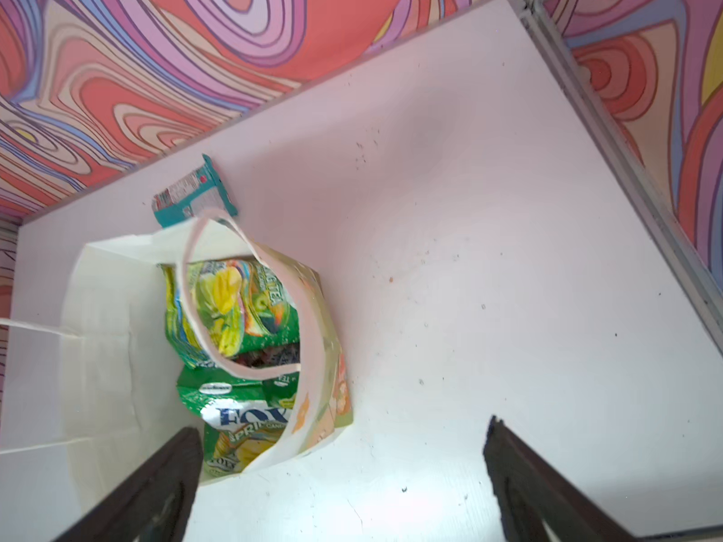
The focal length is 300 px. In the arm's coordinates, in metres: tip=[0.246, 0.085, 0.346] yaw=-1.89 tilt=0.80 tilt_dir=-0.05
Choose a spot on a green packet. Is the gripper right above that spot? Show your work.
Green packet: at (245, 309)
Where the gripper would land: (407, 389)
Gap right in the picture ≈ -0.137 m
Gap up in the picture ≈ 0.072 m
Picture right, in the arm's axes = (cos(yaw), sin(yaw)) = (cos(-1.89), sin(-1.89)) = (-0.314, -0.949)
Picture up, in the arm's axes = (-sin(yaw), cos(yaw)) = (0.949, -0.314)
Move = gap right · picture right + gap up · picture up = -0.137 · (-0.314, -0.949) + 0.072 · (0.949, -0.314) = (0.111, 0.107) m
New position = tip + move = (0.246, 0.085) + (0.111, 0.107) = (0.357, 0.192) m
Distance to move = √(0.111² + 0.107²) = 0.154 m
Lined up (within 0.02 m)? 0.154 ≥ 0.02, so no
